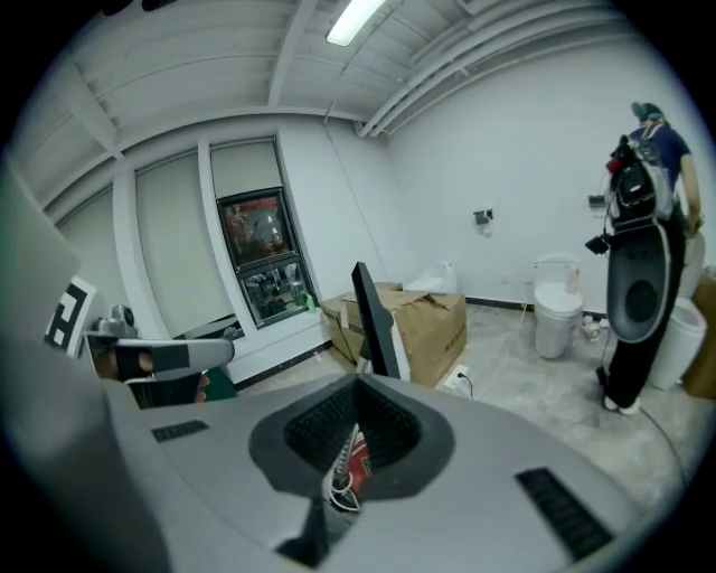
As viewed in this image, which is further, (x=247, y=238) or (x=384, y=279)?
(x=384, y=279)

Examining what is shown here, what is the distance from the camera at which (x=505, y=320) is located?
1368 mm

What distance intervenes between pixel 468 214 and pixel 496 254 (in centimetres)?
53.3

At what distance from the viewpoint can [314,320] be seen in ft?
5.81

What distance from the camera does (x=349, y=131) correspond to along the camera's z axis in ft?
5.86

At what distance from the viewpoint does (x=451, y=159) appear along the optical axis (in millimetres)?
1481

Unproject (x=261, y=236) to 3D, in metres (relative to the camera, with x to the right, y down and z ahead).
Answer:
(-1.060, -0.547, 1.635)

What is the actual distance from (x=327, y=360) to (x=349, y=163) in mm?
2301

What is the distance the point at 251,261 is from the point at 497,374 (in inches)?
92.84

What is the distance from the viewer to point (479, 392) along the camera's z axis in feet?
2.67

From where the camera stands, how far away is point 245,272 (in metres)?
1.55

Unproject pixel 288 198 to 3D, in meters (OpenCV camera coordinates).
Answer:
(-0.782, -0.974, 1.649)

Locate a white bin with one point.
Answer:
(554, 320)

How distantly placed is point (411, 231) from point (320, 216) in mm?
1330

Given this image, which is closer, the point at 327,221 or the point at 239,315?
the point at 239,315

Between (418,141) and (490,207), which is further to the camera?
(418,141)

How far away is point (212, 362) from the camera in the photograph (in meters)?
0.12

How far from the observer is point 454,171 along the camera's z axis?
1.51 metres
